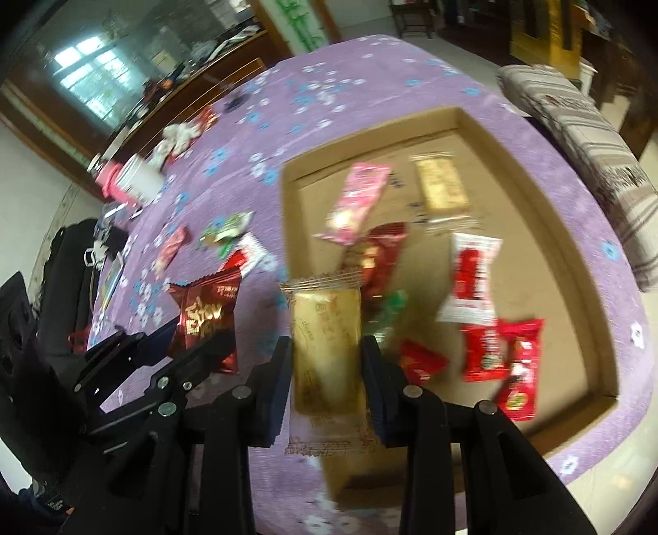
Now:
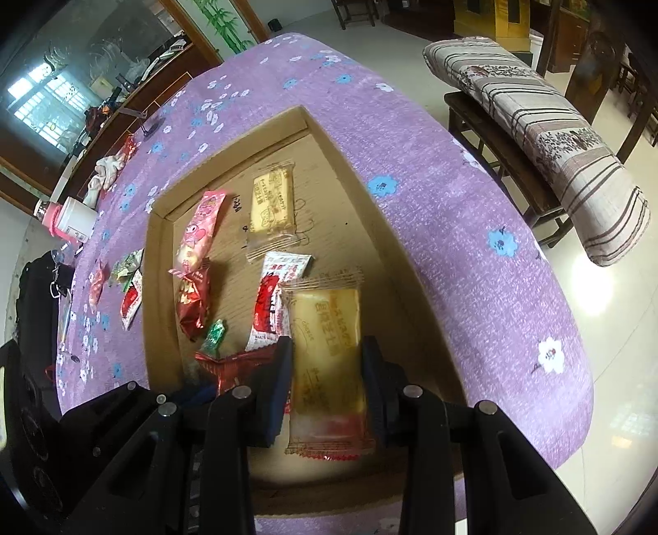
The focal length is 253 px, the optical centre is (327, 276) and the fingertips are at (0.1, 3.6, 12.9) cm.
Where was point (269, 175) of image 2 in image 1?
[434, 161]
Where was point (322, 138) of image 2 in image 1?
[482, 140]
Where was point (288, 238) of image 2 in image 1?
[467, 221]
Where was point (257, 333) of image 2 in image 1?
[456, 301]
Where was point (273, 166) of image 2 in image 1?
[433, 154]
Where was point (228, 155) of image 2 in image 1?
[385, 132]
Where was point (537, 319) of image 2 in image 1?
[630, 307]
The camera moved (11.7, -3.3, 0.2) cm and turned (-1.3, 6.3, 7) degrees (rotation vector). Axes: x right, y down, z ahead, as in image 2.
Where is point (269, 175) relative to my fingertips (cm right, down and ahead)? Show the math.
Same point in image 1: (434, 161)
Lens distortion: too large to triangulate
Depth ≈ 21.2 cm
Right of the camera ≈ -5.2 cm
Down from the camera ≈ -9.2 cm
Offset = (right, down, depth) - fingertips = (-5.2, -9.2, 21.2) - (0.1, 3.6, 12.9) = (-5.3, -12.8, 8.3) cm
Between the fingers? no
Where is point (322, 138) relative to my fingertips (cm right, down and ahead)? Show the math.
Same point in image 1: (482, 140)
Lens distortion: too large to triangulate
Depth ≈ 19.3 cm
Right of the camera ≈ -0.4 cm
Down from the camera ≈ -11.8 cm
Offset = (right, down, depth) - fingertips = (-0.4, -11.8, 19.3) - (0.1, 3.6, 12.9) = (-0.5, -15.4, 6.4) cm
Between the fingers? no
